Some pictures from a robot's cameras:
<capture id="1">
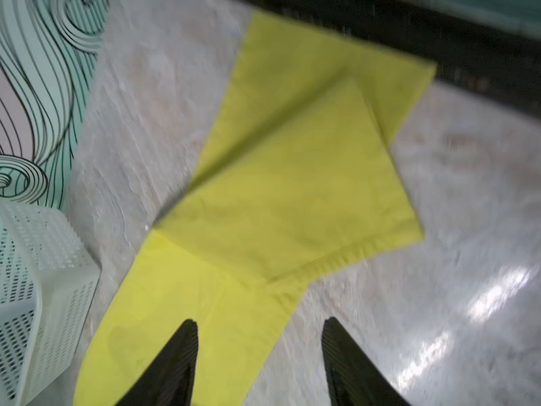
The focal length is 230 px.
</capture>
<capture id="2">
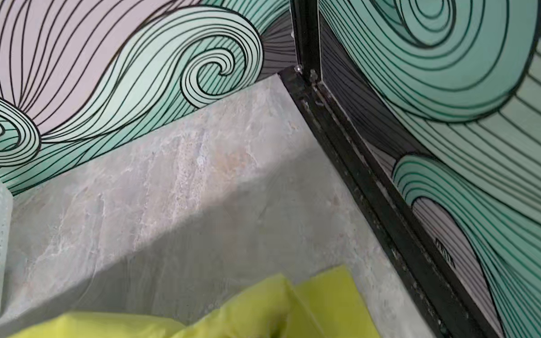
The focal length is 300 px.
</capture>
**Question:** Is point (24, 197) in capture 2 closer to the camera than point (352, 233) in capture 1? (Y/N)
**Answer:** N.

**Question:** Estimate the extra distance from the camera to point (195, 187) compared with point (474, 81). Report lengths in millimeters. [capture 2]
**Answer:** 179

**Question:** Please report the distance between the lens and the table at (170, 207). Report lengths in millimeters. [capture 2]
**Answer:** 402

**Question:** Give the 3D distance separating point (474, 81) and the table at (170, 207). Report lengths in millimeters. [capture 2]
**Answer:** 348

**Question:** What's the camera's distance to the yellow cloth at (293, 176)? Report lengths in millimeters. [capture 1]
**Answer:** 242

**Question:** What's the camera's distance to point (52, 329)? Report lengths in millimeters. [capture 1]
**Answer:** 353

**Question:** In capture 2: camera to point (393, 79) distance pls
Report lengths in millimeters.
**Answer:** 329

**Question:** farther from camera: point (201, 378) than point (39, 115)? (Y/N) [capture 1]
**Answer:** N.

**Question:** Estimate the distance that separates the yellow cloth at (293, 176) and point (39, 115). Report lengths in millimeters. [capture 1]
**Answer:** 470

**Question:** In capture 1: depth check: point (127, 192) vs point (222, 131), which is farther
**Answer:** point (127, 192)

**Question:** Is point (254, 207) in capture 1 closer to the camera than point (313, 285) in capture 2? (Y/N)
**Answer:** Y.

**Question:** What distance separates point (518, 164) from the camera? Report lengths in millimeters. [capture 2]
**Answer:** 223

